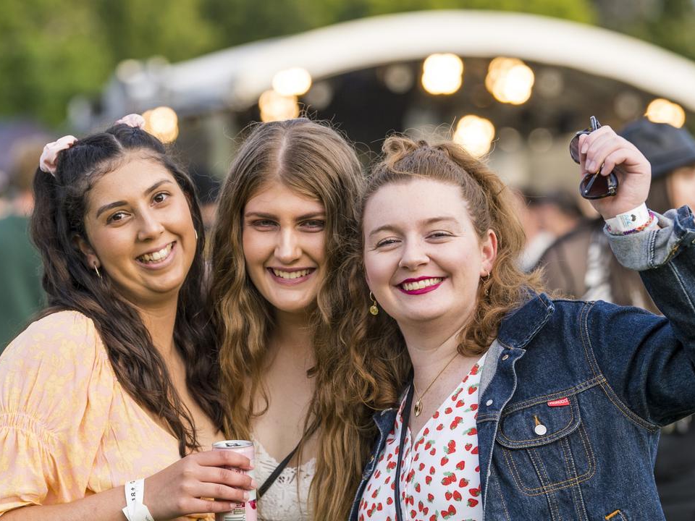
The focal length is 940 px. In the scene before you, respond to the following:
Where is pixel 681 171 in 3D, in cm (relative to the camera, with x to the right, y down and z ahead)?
(129, -35, 367)

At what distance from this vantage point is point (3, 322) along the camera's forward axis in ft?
22.0

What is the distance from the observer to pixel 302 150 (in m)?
3.11

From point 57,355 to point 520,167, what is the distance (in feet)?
46.0

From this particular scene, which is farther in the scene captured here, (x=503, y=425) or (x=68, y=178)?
(x=68, y=178)

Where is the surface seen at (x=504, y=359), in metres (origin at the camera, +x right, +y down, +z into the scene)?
(0.41, 0.26, 2.46)

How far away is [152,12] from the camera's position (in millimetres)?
50380

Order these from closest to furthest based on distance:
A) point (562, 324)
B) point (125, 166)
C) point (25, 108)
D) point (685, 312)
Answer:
point (685, 312)
point (562, 324)
point (125, 166)
point (25, 108)

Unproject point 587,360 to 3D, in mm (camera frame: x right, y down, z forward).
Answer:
(585, 245, 2316)

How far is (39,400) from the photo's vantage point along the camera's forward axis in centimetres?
250

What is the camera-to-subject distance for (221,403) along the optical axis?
3.07m

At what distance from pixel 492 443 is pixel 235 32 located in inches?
2405

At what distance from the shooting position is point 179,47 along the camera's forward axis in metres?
50.0

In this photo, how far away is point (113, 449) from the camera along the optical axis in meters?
2.63

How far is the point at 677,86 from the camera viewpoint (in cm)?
1158

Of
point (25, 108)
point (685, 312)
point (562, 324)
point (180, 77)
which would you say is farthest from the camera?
point (25, 108)

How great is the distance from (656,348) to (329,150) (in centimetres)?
138

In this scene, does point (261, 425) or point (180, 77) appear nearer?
point (261, 425)

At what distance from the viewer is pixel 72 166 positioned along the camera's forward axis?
2873mm

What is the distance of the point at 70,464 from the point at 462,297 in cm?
115

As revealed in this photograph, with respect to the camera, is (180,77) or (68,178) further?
(180,77)

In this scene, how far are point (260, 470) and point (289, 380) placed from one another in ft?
1.10

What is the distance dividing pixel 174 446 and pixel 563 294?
153cm
